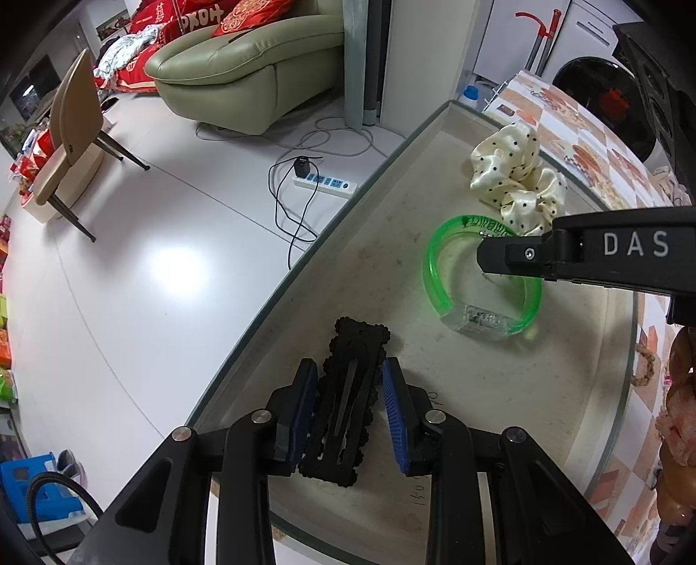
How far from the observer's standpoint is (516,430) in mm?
63

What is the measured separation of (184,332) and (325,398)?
77.6 cm

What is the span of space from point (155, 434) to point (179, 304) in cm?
44.6

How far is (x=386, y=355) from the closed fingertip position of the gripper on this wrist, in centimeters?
1.9

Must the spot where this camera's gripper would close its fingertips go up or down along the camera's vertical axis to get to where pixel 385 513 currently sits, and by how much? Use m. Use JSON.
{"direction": "down", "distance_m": 0.078}

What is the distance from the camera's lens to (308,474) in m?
0.10

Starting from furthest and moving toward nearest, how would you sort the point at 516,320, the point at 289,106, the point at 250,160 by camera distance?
1. the point at 250,160
2. the point at 289,106
3. the point at 516,320

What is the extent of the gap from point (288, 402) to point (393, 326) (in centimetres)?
7.3

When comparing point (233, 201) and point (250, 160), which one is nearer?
point (233, 201)

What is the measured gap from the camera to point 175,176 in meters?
0.91

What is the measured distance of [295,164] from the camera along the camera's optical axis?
31.74 inches

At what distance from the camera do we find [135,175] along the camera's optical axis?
36.80 inches

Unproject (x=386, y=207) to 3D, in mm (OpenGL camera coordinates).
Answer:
(22, 58, -165)

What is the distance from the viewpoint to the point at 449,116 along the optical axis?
0.18m

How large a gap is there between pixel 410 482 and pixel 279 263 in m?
0.73

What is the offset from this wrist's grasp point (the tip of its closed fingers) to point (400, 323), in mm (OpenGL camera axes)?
(26, 21, -9)

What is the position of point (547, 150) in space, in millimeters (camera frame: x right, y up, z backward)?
(221, 165, -207)

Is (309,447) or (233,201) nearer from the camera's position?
(309,447)

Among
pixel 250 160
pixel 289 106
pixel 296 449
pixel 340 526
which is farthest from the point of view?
pixel 250 160

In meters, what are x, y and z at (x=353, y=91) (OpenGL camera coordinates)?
(0.008, 0.757, -0.772)

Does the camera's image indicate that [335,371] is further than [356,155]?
No

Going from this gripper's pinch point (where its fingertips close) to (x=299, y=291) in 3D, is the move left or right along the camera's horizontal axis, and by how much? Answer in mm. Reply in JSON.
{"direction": "left", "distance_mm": 25}

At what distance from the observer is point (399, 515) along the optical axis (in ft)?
0.34

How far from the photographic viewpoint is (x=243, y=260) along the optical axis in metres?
0.78

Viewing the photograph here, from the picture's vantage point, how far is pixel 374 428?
0.12 meters

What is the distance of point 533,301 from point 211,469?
17.2cm

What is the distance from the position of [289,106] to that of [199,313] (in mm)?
772
